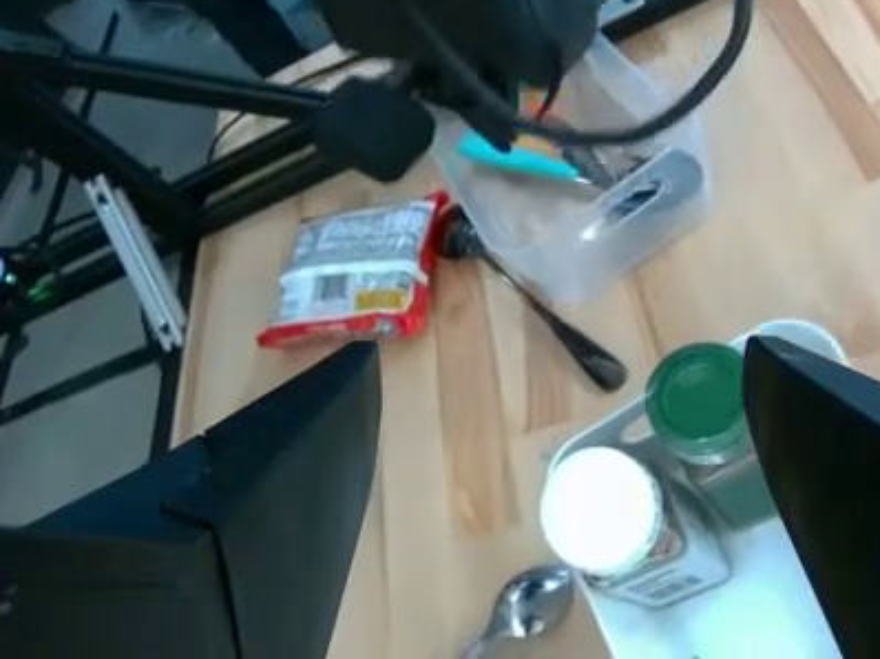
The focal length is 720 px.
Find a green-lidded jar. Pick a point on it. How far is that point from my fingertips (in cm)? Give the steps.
Where the fingertips would meet: at (579, 378), depth ~ 10.9 cm
Green-lidded jar: at (697, 379), depth ~ 27.3 cm
Ahead = object depth - fingertip depth = 27.3 - 10.9 = 16.4 cm
Right of the fingertips ~ 6.1 cm
Down from the fingertips ~ 2.8 cm
Straight-line distance = sqrt(ahead**2 + right**2 + down**2) = sqrt(16.4**2 + 6.1**2 + 2.8**2) = 17.7 cm
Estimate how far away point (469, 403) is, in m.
0.45
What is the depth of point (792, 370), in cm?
9.9
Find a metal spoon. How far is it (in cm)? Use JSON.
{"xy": [536, 595], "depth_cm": 36.1}
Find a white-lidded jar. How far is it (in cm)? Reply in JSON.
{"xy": [629, 534], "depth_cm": 25.5}
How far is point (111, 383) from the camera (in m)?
1.99
